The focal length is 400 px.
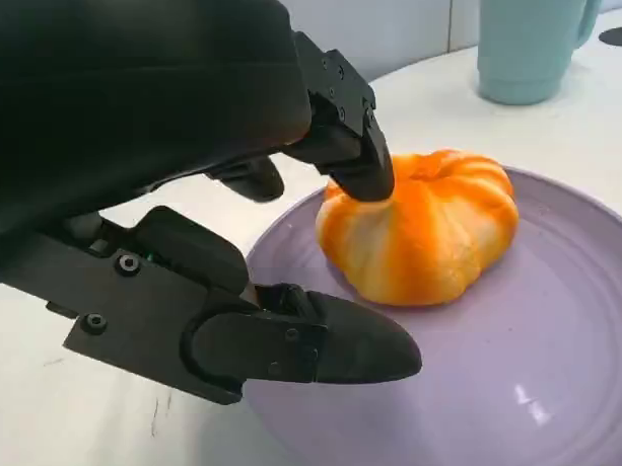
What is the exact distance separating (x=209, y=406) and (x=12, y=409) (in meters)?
0.116

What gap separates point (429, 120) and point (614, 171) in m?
0.161

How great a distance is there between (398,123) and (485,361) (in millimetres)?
263

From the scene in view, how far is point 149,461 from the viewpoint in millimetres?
184

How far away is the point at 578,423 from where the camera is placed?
0.524ft

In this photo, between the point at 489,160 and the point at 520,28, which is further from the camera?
the point at 520,28

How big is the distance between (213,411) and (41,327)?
0.150m

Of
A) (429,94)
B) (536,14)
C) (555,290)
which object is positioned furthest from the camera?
(429,94)

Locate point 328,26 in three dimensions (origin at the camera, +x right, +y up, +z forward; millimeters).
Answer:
(19, 229, 440)

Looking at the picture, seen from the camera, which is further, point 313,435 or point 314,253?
point 314,253

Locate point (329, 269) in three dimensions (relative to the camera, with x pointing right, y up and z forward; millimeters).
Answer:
(11, -23, 249)

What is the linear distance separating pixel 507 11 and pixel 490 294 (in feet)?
0.858

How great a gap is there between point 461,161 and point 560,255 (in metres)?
0.079

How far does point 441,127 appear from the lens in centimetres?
37.1

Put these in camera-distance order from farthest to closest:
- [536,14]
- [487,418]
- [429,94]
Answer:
1. [429,94]
2. [536,14]
3. [487,418]

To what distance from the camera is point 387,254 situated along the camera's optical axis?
20.1cm

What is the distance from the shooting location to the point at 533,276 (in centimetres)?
22.0

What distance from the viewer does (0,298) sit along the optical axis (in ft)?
0.972

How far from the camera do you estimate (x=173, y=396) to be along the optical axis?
0.682 ft

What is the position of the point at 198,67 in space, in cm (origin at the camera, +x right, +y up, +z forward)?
(-1.8, 2.7, 6.5)

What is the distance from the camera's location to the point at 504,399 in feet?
0.570

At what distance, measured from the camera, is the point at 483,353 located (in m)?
0.192

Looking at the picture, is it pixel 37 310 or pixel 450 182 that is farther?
pixel 37 310
